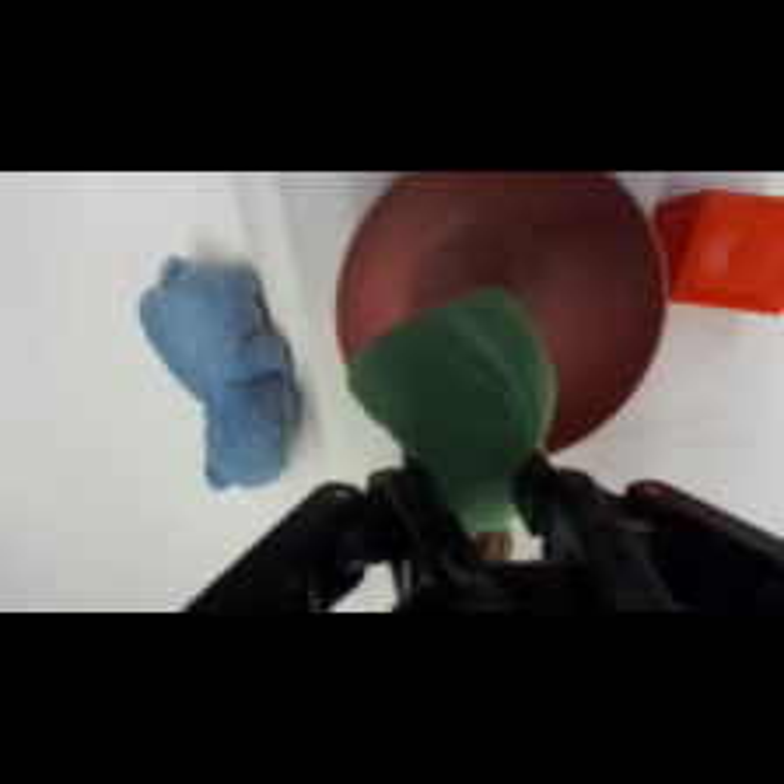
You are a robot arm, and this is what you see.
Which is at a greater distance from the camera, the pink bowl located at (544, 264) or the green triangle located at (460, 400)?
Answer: Looks like the pink bowl.
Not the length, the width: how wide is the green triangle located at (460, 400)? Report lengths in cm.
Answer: About 6.0 centimeters across.
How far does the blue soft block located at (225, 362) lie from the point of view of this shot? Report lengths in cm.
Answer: Close to 27.3 centimeters.
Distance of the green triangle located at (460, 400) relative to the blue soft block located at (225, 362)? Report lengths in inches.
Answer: Estimated: 7.4 inches.
